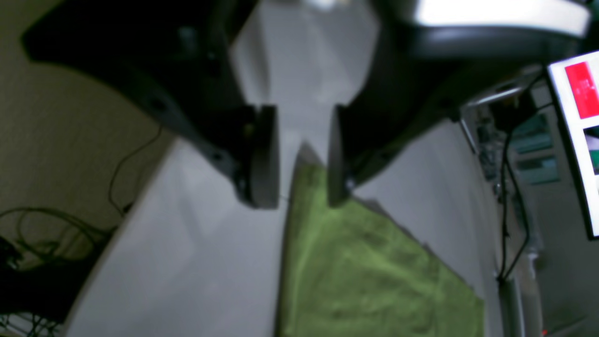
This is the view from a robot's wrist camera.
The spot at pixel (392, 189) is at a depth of 270 mm.
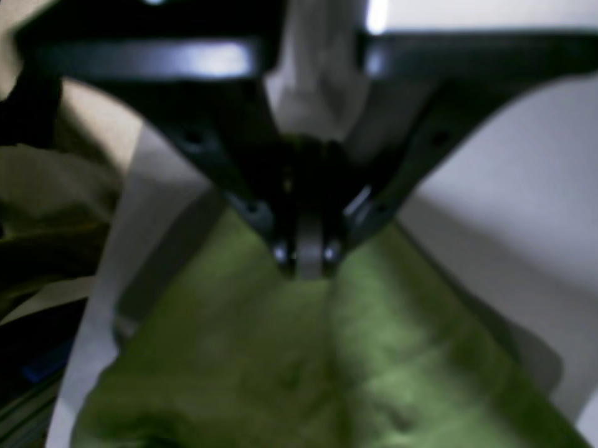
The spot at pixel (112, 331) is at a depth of 161 mm.
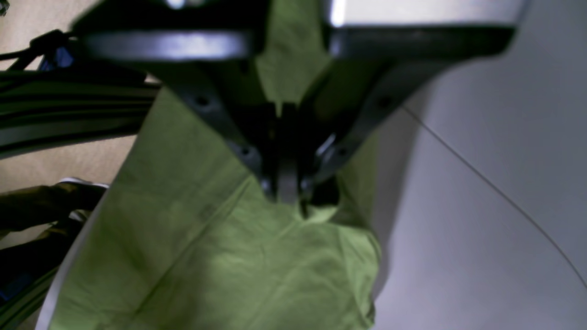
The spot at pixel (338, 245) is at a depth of 208 mm.
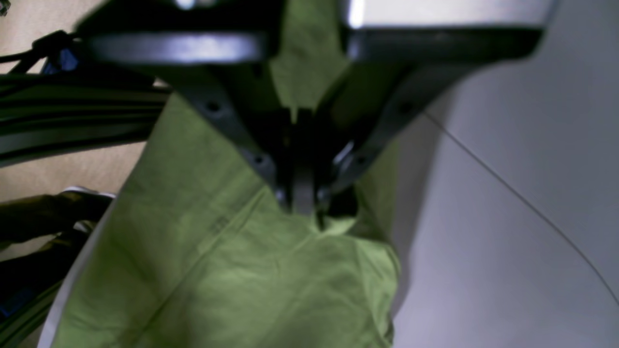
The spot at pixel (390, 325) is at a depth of 213 mm.
